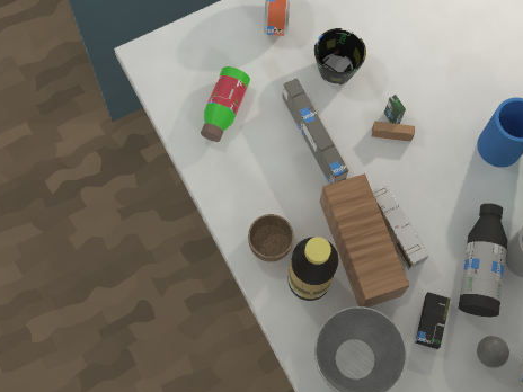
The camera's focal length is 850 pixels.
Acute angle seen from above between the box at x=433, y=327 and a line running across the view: 74°
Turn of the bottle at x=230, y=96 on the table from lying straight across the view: 70°
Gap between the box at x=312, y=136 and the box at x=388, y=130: 7 centimeters
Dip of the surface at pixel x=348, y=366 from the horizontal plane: 0°
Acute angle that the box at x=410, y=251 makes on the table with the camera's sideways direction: 64°
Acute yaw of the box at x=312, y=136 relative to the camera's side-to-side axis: 64°
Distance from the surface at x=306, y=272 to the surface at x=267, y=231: 15 centimeters
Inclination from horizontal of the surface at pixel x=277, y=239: 0°
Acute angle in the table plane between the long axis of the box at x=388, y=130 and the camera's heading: 85°
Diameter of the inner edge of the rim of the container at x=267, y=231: 6 centimeters
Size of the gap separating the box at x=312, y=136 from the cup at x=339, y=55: 4 centimeters
